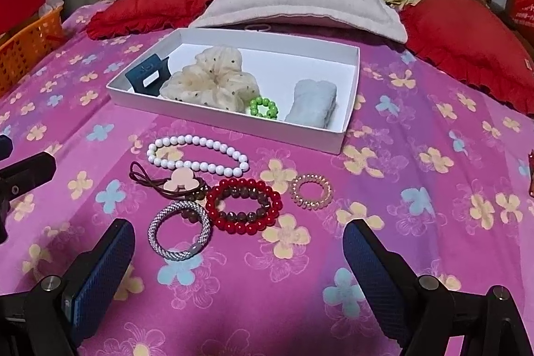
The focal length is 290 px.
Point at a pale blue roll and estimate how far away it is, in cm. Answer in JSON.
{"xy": [312, 100], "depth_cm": 30.7}
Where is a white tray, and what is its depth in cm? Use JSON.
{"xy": [232, 120], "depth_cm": 32.6}
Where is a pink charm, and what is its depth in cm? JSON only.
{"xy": [181, 181], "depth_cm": 28.9}
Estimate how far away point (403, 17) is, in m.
0.509
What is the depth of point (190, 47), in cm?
52.4
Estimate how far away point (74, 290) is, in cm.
6.8
